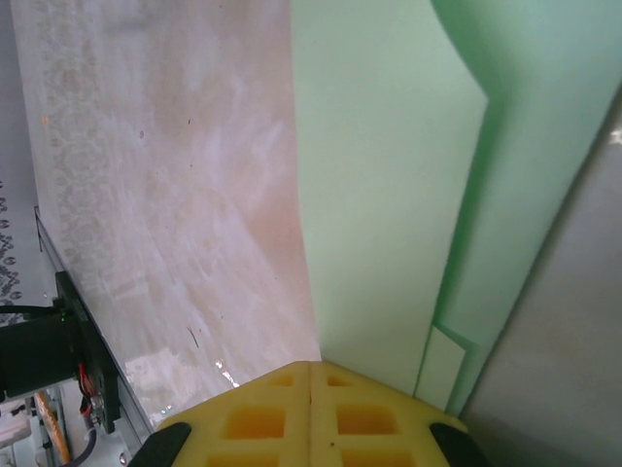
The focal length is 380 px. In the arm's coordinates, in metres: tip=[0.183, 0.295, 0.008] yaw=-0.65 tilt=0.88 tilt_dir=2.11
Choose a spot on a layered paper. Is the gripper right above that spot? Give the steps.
Layered paper: pixel (389, 195)
Spot straight below the gripper: (324, 377)
Offset right in the picture ≈ 0.023 m
Offset up in the picture ≈ 0.046 m
Picture right, in the arm's axes = (cos(yaw), sin(yaw)) = (cos(-0.65), sin(-0.65)) = (0.796, -0.605)
Picture up, in the arm's axes = (-sin(yaw), cos(yaw)) = (0.605, 0.796)
Move = offset right × picture right + offset up × picture up = 0.023 × (0.796, -0.605) + 0.046 × (0.605, 0.796) = (0.046, 0.023) m
Target = tip + move = (0.183, 0.295) + (0.046, 0.023) = (0.229, 0.318) m
Distance to move = √(0.046² + 0.023²) = 0.051 m
Lined up (within 0.02 m)? 0.051 ≥ 0.02, so no
